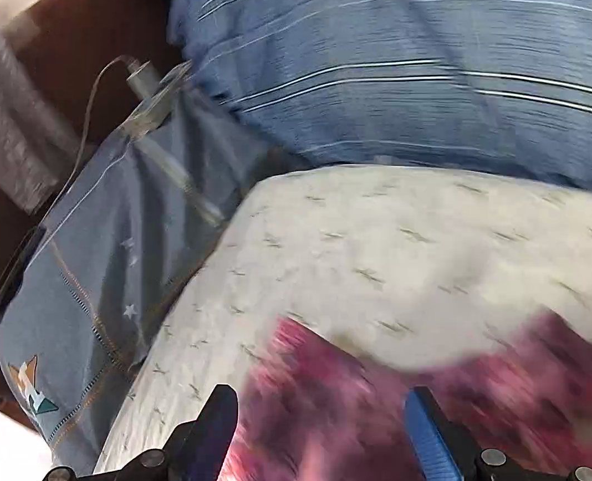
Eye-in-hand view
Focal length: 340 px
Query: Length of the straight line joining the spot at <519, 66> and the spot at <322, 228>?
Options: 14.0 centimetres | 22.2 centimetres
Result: 22.2 centimetres
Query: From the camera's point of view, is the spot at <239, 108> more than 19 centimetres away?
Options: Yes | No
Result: Yes
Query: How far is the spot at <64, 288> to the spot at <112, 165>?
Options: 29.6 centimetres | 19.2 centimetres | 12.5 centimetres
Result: 19.2 centimetres
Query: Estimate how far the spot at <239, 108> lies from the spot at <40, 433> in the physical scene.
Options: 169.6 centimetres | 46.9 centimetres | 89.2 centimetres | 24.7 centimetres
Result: 46.9 centimetres
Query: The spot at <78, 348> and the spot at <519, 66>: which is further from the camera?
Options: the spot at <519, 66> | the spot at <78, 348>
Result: the spot at <78, 348>
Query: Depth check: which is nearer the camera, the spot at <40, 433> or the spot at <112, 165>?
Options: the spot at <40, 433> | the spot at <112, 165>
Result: the spot at <40, 433>
